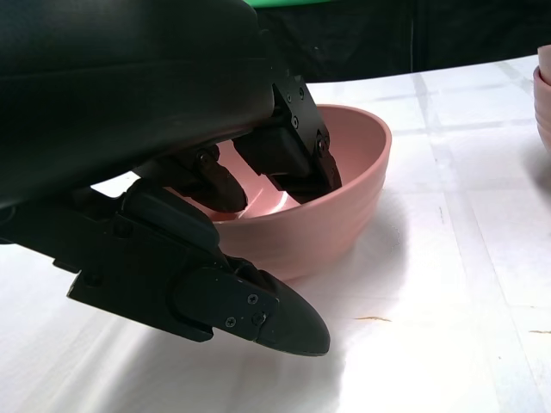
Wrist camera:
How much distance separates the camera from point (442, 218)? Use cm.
18.9 cm

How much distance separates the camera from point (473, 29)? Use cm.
64.4 cm

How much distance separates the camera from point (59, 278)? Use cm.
20.9 cm

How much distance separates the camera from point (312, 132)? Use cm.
12.8 cm

